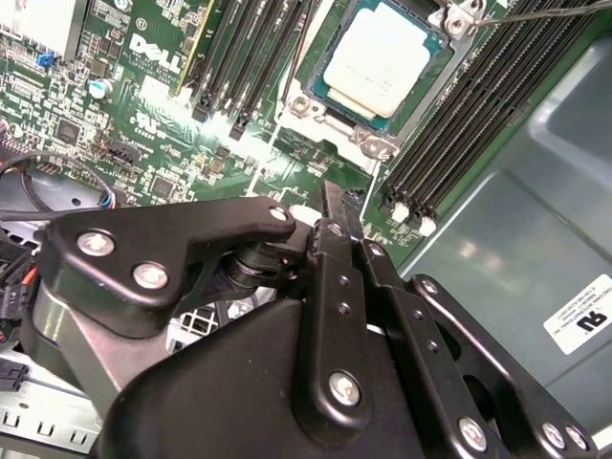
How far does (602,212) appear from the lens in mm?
150

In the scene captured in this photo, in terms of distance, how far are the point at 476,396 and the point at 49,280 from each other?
0.337 feet

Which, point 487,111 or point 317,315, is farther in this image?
point 487,111

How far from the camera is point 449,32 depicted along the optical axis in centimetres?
18.1

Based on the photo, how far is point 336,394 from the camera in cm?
6.1

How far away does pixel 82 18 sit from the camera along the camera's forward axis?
0.18 meters

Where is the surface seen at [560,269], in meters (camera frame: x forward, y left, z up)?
(0.156, -0.106, -0.017)

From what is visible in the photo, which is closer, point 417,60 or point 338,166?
point 417,60

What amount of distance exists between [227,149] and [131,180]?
0.207ft

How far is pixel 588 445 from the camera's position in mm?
84

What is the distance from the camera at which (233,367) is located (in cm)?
6.4

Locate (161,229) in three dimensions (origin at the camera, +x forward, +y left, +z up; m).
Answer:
(0.081, 0.031, 0.000)

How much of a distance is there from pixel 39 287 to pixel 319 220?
0.265 ft

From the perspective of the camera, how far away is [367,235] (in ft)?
0.82

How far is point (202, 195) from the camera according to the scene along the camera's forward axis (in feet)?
0.77

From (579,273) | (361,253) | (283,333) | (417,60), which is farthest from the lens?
(417,60)

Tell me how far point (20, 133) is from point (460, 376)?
0.25 metres

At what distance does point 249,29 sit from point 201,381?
0.17 meters

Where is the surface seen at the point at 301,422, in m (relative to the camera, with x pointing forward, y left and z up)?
(0.060, 0.000, -0.031)

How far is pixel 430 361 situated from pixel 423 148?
16.0 centimetres

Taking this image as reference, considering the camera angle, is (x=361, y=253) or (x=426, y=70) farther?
(x=426, y=70)

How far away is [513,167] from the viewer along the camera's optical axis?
8.13 inches

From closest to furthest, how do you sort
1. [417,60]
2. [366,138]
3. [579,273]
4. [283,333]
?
1. [283,333]
2. [579,273]
3. [417,60]
4. [366,138]
